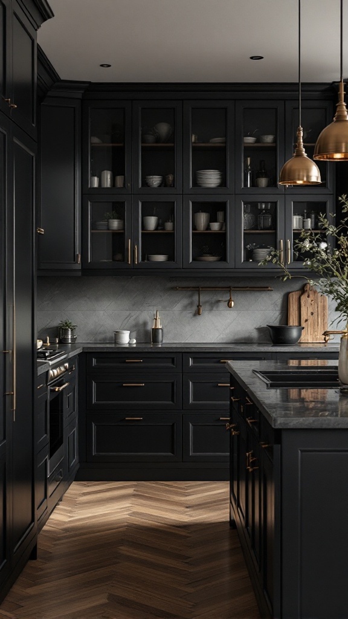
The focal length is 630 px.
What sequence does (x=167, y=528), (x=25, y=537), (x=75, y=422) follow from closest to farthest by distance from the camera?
(x=25, y=537) → (x=167, y=528) → (x=75, y=422)

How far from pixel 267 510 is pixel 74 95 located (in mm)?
3637

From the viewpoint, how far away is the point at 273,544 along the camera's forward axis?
211cm

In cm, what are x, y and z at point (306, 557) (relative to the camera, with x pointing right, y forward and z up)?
(44, 210, -82)

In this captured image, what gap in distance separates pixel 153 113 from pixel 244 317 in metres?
1.80

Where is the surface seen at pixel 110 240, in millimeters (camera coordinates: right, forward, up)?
(-491, 4930, 533)

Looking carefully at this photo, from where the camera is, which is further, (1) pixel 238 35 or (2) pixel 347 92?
(2) pixel 347 92

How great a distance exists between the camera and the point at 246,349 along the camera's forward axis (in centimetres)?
471

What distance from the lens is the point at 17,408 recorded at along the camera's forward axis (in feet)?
9.56

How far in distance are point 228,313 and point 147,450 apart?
1.34m

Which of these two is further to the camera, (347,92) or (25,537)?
(347,92)

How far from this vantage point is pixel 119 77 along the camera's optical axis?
4719 millimetres

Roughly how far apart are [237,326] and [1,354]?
296 centimetres

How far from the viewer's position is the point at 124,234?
493 centimetres

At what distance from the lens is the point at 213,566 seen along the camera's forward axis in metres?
3.18

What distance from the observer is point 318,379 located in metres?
3.08

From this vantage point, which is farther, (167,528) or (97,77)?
(97,77)

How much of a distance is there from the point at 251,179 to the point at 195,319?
1230 mm

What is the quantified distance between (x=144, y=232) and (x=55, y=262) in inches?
28.3

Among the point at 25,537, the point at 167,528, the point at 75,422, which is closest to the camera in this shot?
the point at 25,537

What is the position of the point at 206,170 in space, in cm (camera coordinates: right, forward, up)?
(25, 491, 107)

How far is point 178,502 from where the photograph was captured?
4227mm

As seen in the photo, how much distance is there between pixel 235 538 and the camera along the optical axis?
11.7 ft
